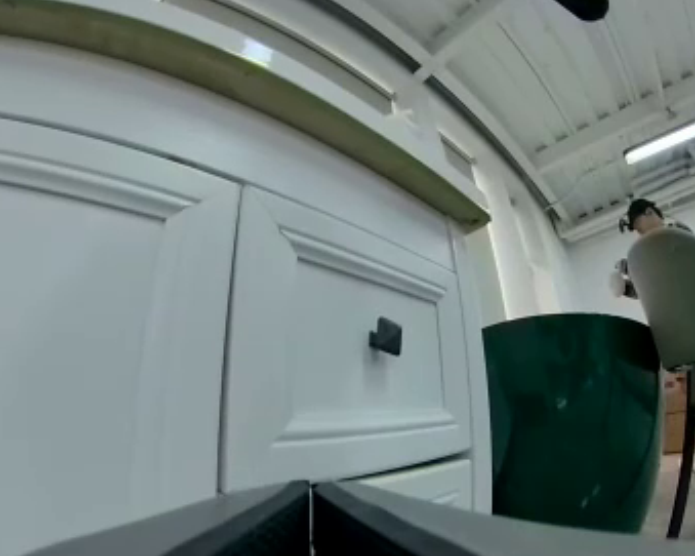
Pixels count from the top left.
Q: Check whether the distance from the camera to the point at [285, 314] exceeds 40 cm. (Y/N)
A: N.
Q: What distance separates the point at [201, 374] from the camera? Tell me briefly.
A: Maybe 16.8 cm.
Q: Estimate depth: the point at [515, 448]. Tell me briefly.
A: Looks like 73.4 cm.
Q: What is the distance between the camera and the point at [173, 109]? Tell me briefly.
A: It's roughly 22.2 cm from the lens.
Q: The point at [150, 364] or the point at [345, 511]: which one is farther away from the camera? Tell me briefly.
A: The point at [150, 364] is more distant.
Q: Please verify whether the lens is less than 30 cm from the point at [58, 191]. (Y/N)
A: Y.
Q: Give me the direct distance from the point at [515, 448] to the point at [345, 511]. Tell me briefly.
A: Just about 90.2 cm.
